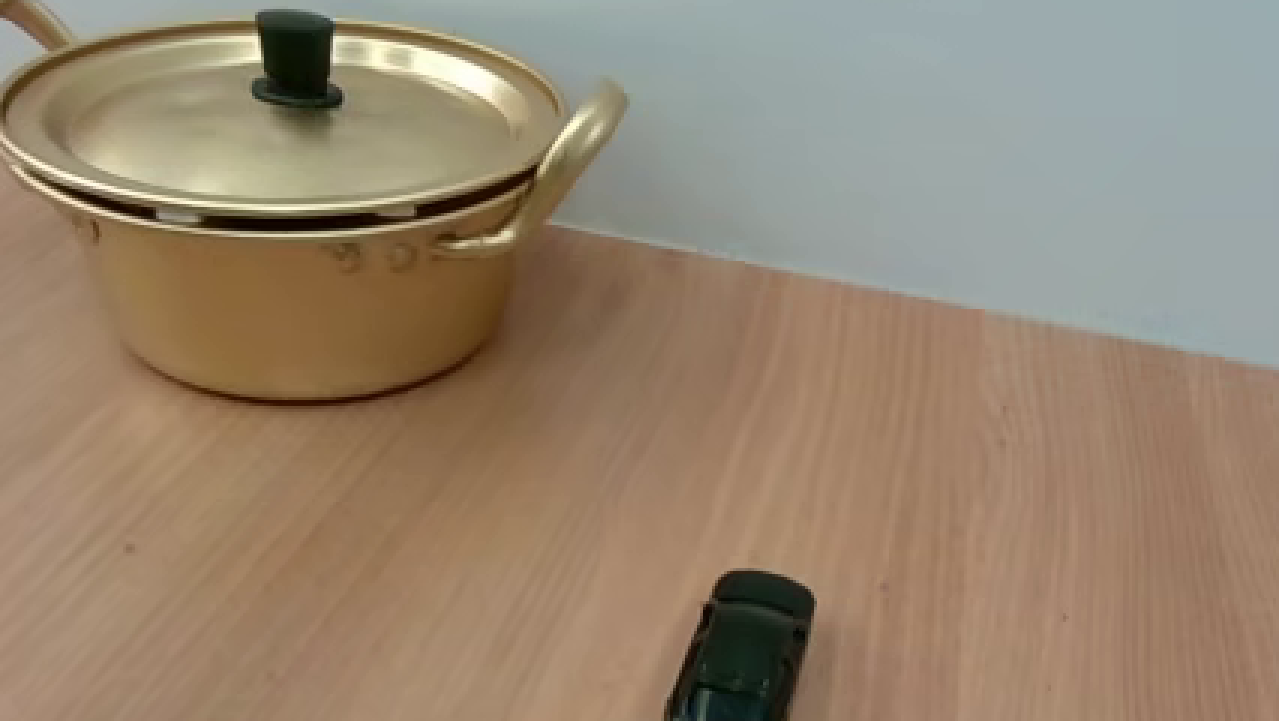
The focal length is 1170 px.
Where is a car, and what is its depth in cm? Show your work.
Position in the image: (743, 665)
Opposite edges: (687, 648), (795, 686)
Size in pixels = sqrt((795 - 687)^2 + (686 - 648)^2) = 114 px
Real size: about 2.7 cm
Depth = focal length * real size / size in pixels = 1170 * 2.7 / 114 = 27.7 cm
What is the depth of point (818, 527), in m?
0.35
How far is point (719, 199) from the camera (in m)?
0.48
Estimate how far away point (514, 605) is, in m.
0.31
